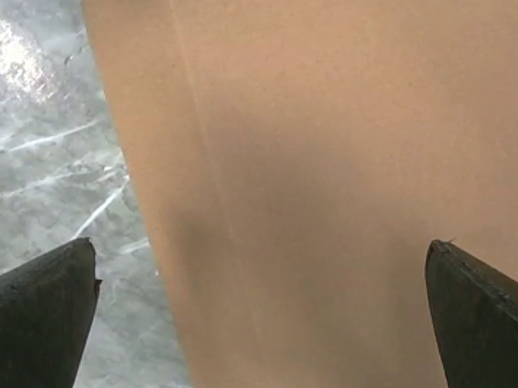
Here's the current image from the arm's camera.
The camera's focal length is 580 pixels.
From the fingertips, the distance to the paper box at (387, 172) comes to six centimetres.
